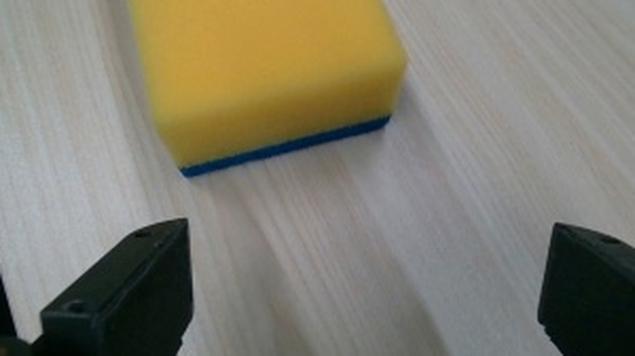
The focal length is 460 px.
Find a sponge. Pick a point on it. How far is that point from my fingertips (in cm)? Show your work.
Where the fingertips would meet: at (357, 236), depth ≈ 11.2 cm
Sponge: at (259, 45), depth ≈ 12.3 cm
Ahead = object depth - fingertip depth = 12.3 - 11.2 = 1.1 cm
Right of the fingertips ≈ -2.5 cm
Down from the fingertips ≈ -5.0 cm
Distance = √(ahead² + right² + down²) = √(1.1² + (-2.5)² + (-5.0)²) = 5.7 cm
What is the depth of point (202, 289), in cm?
13.5
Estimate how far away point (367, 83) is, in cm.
12.7
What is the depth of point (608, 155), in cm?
15.4
